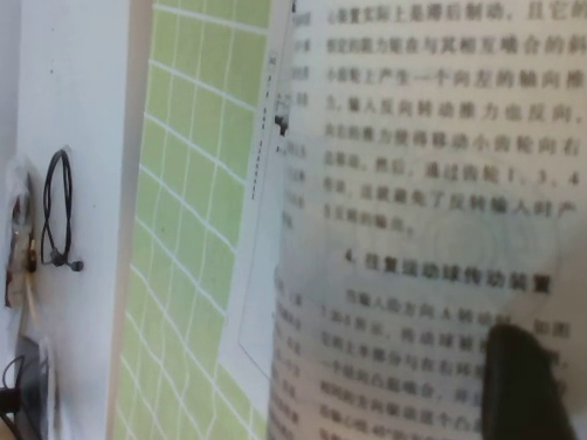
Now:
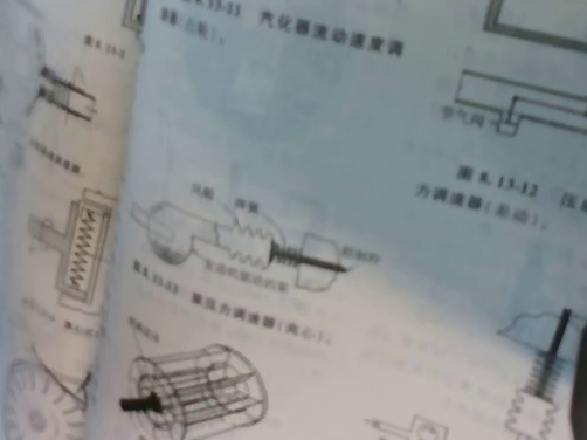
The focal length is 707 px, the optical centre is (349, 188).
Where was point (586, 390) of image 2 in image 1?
on the gripper
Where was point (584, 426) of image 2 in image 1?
on the gripper
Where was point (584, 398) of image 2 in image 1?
on the gripper
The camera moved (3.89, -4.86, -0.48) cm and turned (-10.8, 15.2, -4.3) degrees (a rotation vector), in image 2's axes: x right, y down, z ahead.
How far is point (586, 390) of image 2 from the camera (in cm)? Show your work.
Same point in image 1: it moves with the camera, so can't triangulate
Depth by eye: about 11.1 cm
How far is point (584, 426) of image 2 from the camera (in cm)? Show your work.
Same point in image 1: it moves with the camera, so can't triangulate
Depth by eye: about 11.2 cm
